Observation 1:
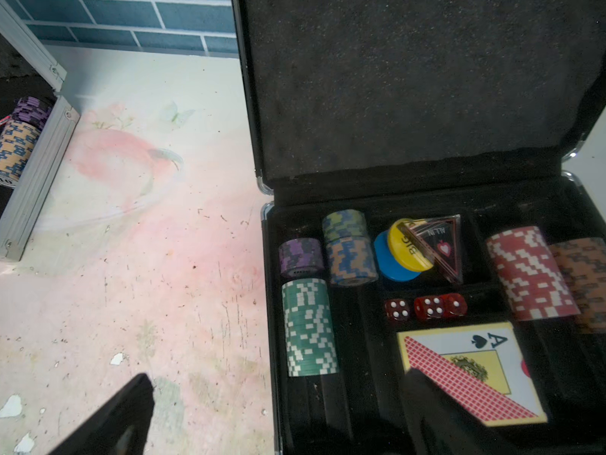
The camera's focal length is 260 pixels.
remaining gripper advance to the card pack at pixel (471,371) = 7 centimeters.
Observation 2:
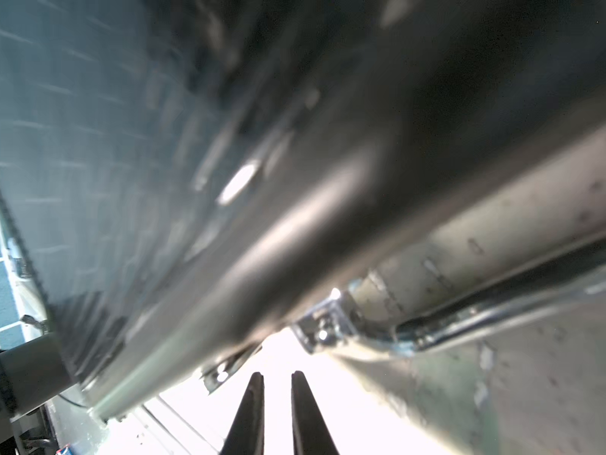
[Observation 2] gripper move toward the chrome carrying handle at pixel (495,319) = 6 centimeters right, 4 centimeters up, 1 centimeter back.
